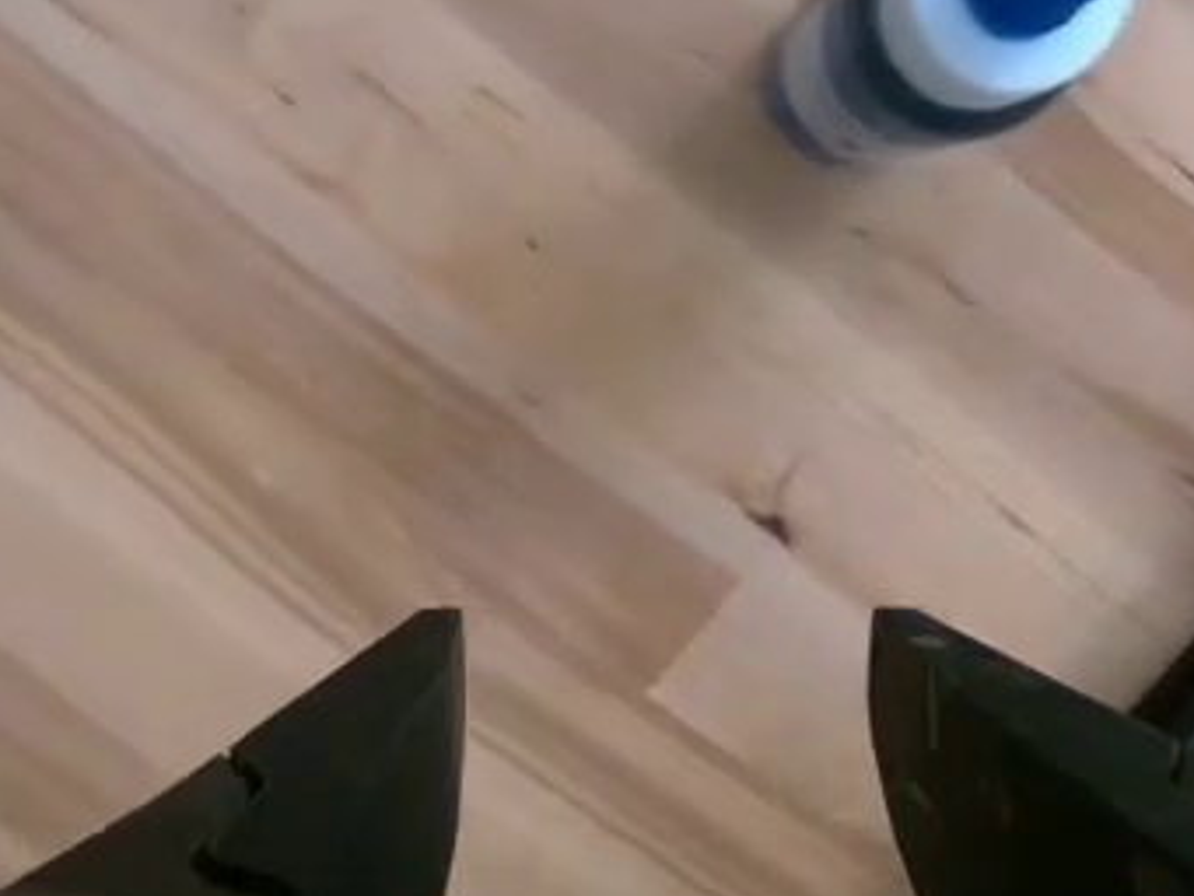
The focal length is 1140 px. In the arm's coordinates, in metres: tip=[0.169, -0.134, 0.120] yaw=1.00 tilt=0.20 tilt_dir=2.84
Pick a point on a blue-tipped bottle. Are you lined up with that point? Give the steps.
Blue-tipped bottle: pixel (968, 15)
Spot straight below the gripper: (652, 444)
Gap right in the picture ≈ 0.035 m
Gap up in the picture ≈ 0.065 m
Picture right, in the arm's axes = (cos(yaw), sin(yaw)) = (cos(1.00), sin(1.00)) = (0.540, 0.841)
Picture up, in the arm's axes = (-sin(yaw), cos(yaw)) = (-0.841, 0.540)
Move = gap right * picture right + gap up * picture up = 0.035 * (0.540, 0.841) + 0.065 * (-0.841, 0.540) = (-0.036, 0.065) m
Goal = tip + move = (0.169, -0.134) + (-0.036, 0.065) = (0.133, -0.069) m
Distance to move = sqrt((-0.036)^2 + 0.065^2) = 0.074 m
Lined up (within 0.02 m)? 0.074 >= 0.02, so no
